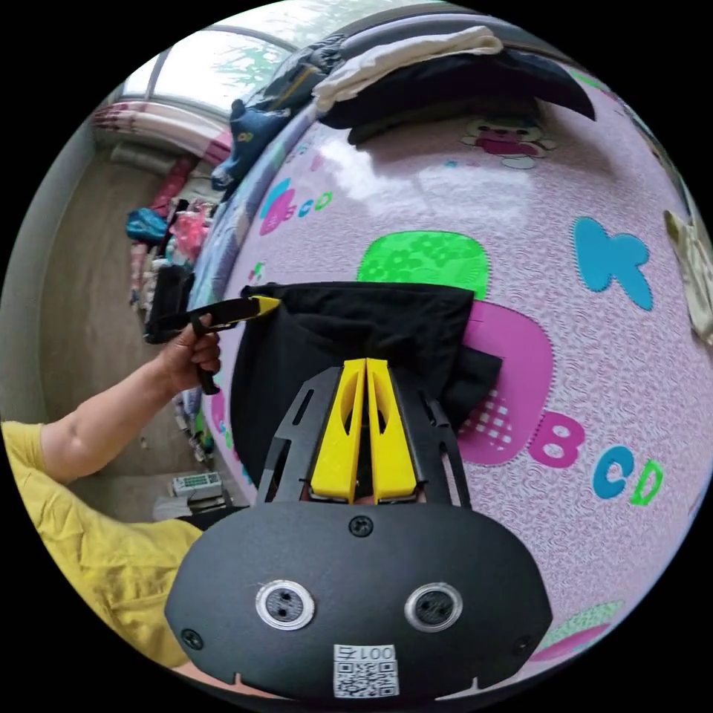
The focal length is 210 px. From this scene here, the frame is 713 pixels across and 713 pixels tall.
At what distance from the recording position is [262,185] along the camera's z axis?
1.537 feet

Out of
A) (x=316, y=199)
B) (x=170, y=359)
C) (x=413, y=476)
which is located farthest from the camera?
(x=316, y=199)

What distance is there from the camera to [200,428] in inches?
91.04

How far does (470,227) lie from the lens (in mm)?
149

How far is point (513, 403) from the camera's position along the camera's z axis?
0.412ft

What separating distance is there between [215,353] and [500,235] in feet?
1.121

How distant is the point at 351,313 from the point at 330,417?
14.1 centimetres

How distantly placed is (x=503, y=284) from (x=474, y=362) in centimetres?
6.8

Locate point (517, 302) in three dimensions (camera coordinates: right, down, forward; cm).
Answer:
(12.0, -4.6, 12.7)

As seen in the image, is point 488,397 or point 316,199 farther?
point 316,199

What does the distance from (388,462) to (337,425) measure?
2.5 centimetres

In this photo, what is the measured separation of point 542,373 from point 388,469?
136 millimetres

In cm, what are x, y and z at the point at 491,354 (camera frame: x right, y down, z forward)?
(9.8, -0.7, 13.5)

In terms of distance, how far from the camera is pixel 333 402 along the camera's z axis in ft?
0.299

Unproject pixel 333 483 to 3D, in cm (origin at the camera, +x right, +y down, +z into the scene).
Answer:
(-0.8, 3.8, 6.0)

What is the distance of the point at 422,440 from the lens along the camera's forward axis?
7.2 centimetres

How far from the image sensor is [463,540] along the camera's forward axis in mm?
38

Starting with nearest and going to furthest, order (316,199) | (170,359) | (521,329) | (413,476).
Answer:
(413,476), (521,329), (170,359), (316,199)

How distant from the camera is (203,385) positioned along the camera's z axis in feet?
0.799

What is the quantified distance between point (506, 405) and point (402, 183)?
0.264 m

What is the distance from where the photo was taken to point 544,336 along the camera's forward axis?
4.57 inches

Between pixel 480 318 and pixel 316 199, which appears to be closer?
pixel 480 318

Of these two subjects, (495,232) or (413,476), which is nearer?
(413,476)
